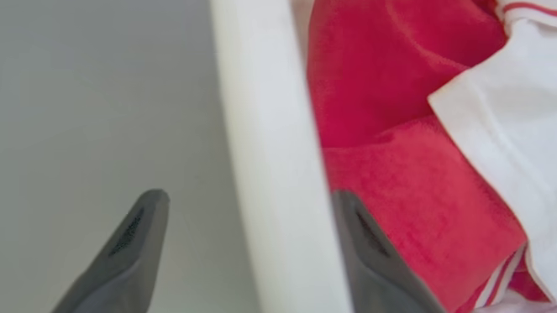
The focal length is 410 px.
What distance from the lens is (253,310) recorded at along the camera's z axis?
0.212 m

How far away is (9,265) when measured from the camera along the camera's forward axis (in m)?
0.182

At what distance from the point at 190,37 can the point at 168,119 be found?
4.1 cm

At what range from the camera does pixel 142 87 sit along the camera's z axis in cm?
19.4

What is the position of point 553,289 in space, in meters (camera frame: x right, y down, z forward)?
(0.108, 0.052, 0.167)

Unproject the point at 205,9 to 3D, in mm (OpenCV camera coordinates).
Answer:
(-36, -72, 201)

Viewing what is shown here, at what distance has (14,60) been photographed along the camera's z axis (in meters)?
0.180

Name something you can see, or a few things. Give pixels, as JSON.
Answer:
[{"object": "white handle bar", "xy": [268, 185]}]

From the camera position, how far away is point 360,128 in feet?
0.520

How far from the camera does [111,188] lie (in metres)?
0.193

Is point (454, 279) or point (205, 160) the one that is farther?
point (205, 160)

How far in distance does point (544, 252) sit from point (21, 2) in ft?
0.803

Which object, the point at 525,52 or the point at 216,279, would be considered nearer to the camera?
the point at 525,52

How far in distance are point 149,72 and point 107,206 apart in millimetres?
69

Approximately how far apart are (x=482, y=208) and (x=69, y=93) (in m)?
0.181

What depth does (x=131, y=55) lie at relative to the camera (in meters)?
0.192

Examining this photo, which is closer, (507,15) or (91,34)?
(507,15)

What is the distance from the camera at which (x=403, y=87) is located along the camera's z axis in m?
0.152
